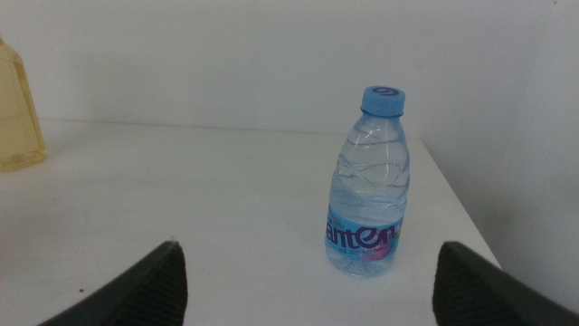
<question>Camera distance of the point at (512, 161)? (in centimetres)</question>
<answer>65.8 cm.</answer>
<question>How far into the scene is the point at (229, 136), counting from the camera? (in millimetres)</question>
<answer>631 mm.</answer>
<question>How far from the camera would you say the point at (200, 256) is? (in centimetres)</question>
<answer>38.5 cm.</answer>
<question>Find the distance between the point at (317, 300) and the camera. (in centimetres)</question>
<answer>35.1 cm.</answer>
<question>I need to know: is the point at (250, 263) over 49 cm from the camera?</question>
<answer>No.</answer>
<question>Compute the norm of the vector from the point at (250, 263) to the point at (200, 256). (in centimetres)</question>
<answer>4.7 cm.</answer>
